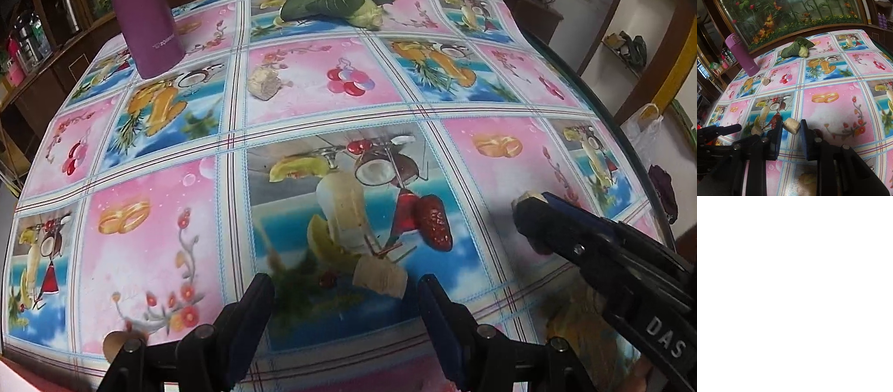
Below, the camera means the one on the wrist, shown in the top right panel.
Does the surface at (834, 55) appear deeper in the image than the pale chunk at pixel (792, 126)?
yes
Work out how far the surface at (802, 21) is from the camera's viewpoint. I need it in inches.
34 inches
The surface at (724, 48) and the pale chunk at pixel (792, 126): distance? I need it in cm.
199 centimetres
